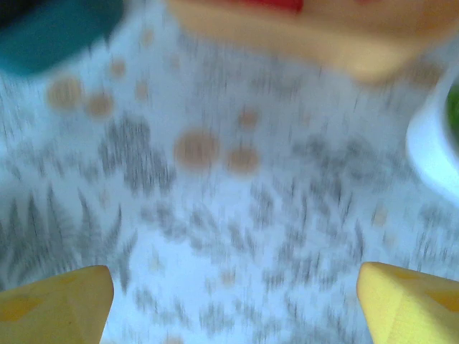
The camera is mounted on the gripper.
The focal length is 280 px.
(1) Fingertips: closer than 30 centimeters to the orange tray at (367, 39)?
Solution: yes
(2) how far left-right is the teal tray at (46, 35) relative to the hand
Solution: 15.1 centimeters to the left
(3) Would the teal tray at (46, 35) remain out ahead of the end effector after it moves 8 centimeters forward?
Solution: yes
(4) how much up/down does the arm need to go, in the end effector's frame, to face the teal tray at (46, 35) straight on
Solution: 7.7 centimeters up
